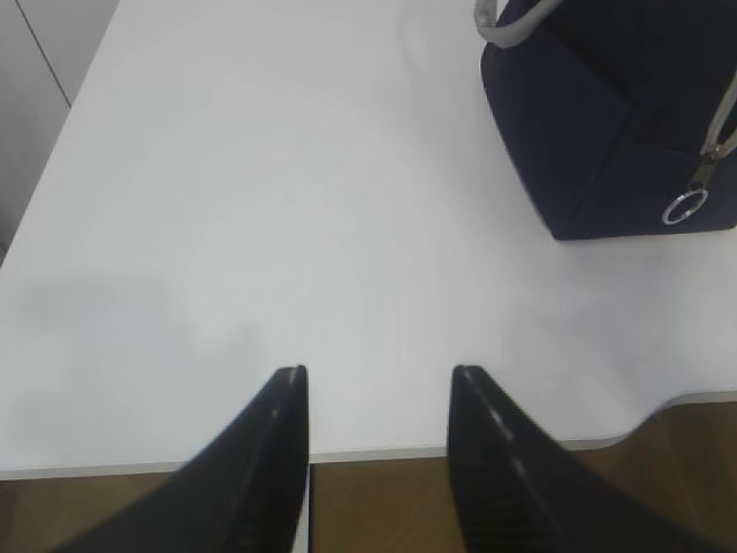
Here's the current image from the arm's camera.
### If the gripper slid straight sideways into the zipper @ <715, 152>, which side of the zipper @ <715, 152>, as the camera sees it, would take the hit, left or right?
Left

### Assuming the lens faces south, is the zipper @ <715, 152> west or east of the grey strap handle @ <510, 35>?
West

